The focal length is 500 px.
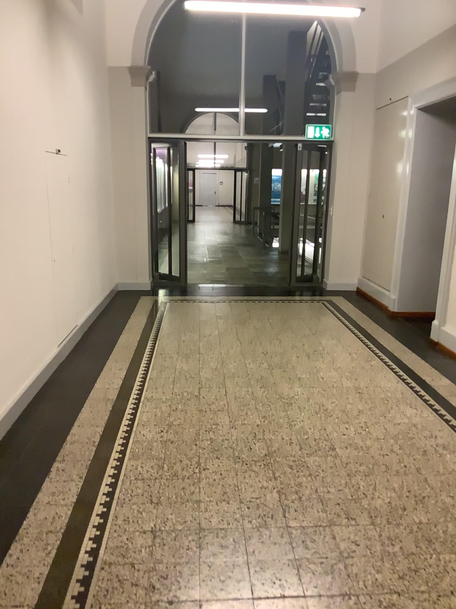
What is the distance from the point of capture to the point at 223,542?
7.15ft

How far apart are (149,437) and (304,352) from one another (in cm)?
203

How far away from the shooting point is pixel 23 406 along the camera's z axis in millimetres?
3393

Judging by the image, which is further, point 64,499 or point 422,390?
point 422,390

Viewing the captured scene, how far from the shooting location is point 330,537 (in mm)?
2225

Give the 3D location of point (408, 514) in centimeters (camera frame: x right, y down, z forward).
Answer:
(86, 103, 240)

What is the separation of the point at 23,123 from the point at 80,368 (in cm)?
191

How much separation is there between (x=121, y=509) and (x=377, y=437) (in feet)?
5.29

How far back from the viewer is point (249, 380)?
13.0 feet

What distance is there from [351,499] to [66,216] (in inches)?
132

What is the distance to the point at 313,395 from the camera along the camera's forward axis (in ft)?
12.2

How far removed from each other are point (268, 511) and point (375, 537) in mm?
489

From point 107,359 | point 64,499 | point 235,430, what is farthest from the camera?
point 107,359

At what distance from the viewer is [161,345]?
478cm

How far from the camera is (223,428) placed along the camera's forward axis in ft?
10.5

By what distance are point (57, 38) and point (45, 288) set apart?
6.87ft

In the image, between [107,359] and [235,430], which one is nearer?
[235,430]

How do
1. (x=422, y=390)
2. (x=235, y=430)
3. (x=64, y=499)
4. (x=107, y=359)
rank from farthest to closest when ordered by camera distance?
(x=107, y=359), (x=422, y=390), (x=235, y=430), (x=64, y=499)

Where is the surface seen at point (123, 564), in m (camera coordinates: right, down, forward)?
(-0.42, 1.08, 2.05)

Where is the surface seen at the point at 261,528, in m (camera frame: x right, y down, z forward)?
(0.15, 1.04, 2.27)

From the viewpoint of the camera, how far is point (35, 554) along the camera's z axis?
2.08 m

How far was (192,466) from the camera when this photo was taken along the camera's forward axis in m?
2.76

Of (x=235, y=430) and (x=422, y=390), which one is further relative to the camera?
(x=422, y=390)
